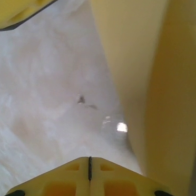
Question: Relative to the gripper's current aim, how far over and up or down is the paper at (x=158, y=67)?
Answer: Right: 26 mm, up: 45 mm.

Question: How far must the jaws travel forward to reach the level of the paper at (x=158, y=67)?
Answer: 8 mm.

